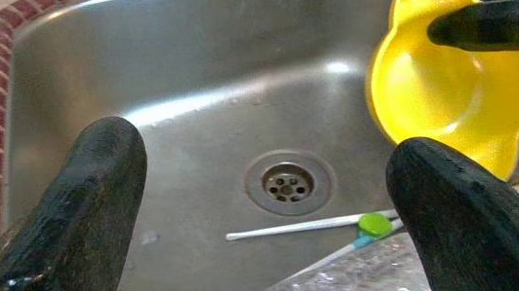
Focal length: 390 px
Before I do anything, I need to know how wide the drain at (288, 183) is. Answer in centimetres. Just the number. 8.1
